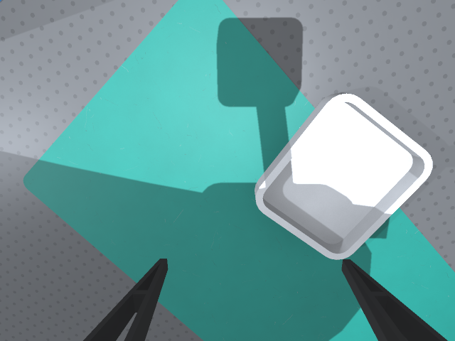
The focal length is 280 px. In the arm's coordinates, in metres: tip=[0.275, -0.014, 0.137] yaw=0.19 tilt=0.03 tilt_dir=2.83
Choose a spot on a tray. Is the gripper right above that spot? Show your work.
Tray: pixel (341, 176)
Spot straight below the gripper: (248, 188)
Offset right in the picture ≈ 0.084 m
Offset up in the picture ≈ 0.012 m
Picture right, in the arm's axes = (cos(yaw), sin(yaw)) = (cos(0.19), sin(0.19)) = (0.982, 0.189)
Picture up, in the arm's axes = (-sin(yaw), cos(yaw)) = (-0.189, 0.982)
Move = offset right · picture right + offset up · picture up = 0.084 · (0.982, 0.189) + 0.012 · (-0.189, 0.982) = (0.080, 0.028) m
Goal = tip + move = (0.275, -0.014) + (0.080, 0.028) = (0.355, 0.014) m
Distance to move = √(0.080² + 0.028²) = 0.085 m
Lined up (within 0.02 m)? 0.085 ≥ 0.02, so no
